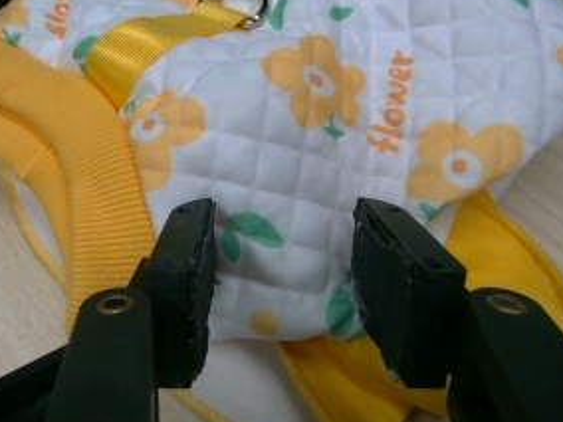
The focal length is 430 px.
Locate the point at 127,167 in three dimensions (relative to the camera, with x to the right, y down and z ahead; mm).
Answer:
(-34, -10, 92)

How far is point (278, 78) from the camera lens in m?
0.104

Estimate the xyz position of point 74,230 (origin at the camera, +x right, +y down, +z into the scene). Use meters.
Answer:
(-0.045, 0.004, 0.090)

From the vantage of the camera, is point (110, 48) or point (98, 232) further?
point (110, 48)

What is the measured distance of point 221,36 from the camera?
101 millimetres

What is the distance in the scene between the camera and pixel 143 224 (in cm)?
8.9

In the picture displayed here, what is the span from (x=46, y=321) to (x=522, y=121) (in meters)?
0.132

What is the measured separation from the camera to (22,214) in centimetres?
13.1

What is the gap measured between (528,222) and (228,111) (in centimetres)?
10.0

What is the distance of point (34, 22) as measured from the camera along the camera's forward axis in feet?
0.429

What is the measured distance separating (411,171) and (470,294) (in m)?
0.038

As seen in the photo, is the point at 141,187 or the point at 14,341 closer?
the point at 141,187

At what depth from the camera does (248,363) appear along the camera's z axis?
0.382 ft

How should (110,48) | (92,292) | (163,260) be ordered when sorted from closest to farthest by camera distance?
(163,260)
(92,292)
(110,48)

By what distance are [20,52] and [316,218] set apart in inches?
4.27

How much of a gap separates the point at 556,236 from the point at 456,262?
8.5cm

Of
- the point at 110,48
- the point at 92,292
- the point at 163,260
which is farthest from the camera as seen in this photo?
the point at 110,48

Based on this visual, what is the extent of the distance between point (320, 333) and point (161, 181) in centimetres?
4.7

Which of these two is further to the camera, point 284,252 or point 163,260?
point 284,252

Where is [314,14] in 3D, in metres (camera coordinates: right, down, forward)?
(0.008, -0.048, 0.105)

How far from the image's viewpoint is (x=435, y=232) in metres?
0.103

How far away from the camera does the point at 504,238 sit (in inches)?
4.20

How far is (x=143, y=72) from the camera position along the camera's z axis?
9.8 centimetres
